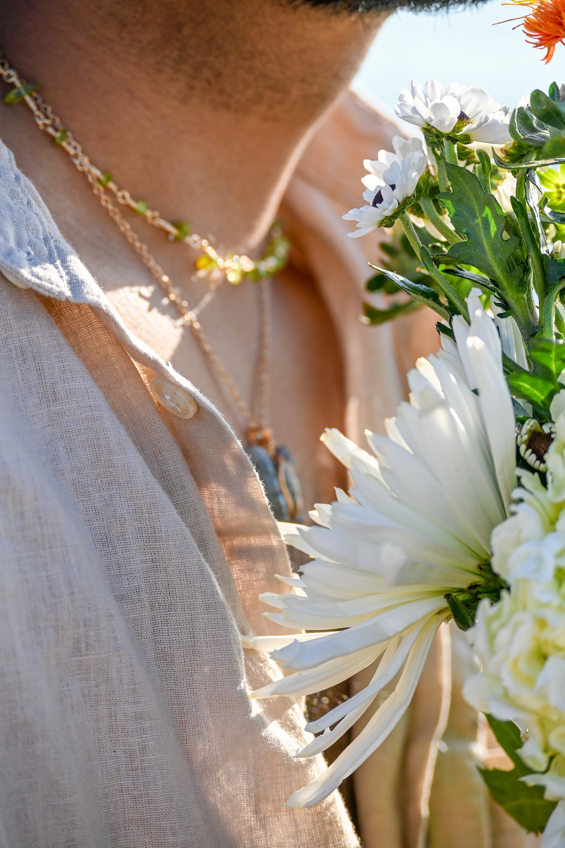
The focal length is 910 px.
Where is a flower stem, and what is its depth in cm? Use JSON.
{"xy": [530, 241], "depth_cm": 23.6}
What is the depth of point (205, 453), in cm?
30.9
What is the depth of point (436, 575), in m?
0.213
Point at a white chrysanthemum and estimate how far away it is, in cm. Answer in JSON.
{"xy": [396, 541], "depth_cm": 20.6}
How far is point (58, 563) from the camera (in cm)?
26.2
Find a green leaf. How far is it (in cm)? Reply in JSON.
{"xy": [478, 226], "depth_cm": 23.9}
